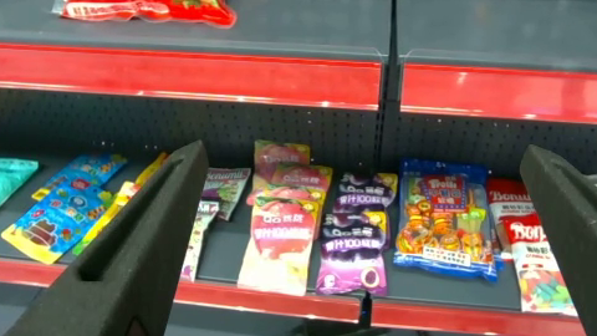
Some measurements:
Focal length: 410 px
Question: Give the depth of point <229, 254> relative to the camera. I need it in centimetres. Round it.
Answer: about 69 cm

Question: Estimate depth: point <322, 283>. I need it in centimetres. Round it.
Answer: about 63 cm

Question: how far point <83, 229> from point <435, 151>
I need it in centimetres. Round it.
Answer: about 64 cm

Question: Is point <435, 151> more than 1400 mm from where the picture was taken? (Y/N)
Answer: N

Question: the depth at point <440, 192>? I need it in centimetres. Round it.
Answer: about 70 cm

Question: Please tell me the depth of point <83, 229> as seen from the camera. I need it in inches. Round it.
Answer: about 29 in

